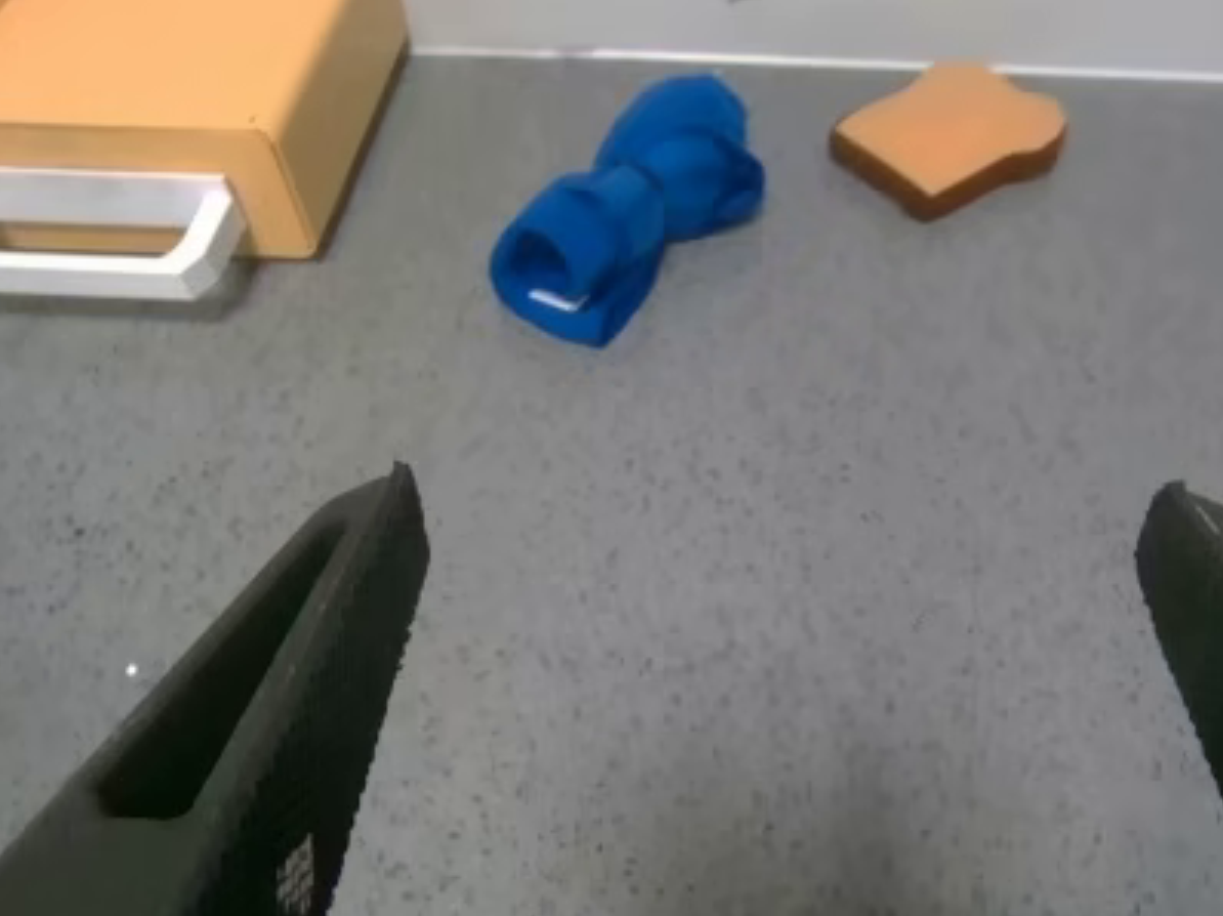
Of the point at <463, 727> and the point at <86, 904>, the point at <86, 904> is higher.
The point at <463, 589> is 0.0 cm above the table.
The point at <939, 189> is 1.9 cm above the table.
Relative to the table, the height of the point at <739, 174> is 2.5 cm.
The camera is 34.6 cm above the table.
